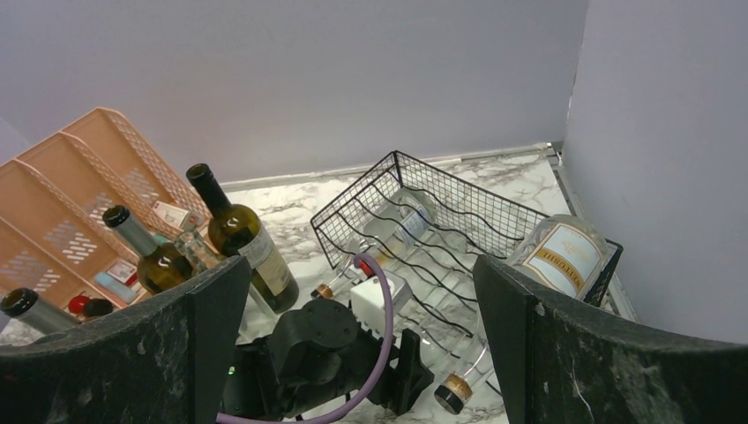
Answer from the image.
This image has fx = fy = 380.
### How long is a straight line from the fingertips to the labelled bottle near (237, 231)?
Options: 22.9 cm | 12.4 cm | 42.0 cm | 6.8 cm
42.0 cm

